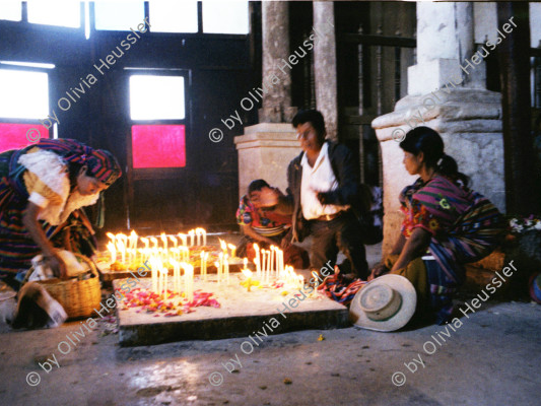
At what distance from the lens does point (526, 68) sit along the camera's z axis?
16.0 ft

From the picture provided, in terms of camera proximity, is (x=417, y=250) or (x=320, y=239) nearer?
(x=417, y=250)

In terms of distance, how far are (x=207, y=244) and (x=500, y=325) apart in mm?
4756

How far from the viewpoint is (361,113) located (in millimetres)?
7763

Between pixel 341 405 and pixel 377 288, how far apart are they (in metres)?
1.35

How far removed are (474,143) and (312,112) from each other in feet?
5.50

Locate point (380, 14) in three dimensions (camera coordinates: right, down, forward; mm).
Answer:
(1957, -3360, 9123)

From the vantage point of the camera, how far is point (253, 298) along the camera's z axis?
161 inches

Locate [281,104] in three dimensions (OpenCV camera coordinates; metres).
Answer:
(0.17, -1.53, 7.91)

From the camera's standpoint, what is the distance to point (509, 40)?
16.0 ft

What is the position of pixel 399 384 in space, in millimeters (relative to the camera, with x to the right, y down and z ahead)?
(696, 978, 2758)

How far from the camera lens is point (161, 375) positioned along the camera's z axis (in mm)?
2911

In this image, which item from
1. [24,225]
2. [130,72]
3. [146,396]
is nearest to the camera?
[146,396]

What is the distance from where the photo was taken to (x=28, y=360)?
319 centimetres

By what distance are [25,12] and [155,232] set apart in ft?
12.9

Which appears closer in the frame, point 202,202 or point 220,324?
point 220,324

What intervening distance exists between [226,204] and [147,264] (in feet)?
12.1

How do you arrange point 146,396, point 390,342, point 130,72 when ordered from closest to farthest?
point 146,396 → point 390,342 → point 130,72

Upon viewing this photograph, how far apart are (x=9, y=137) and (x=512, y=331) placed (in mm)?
7188

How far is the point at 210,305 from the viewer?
12.8 feet

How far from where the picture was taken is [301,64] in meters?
8.57

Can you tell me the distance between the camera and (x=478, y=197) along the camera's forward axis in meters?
3.91

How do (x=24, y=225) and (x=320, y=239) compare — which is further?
(x=320, y=239)
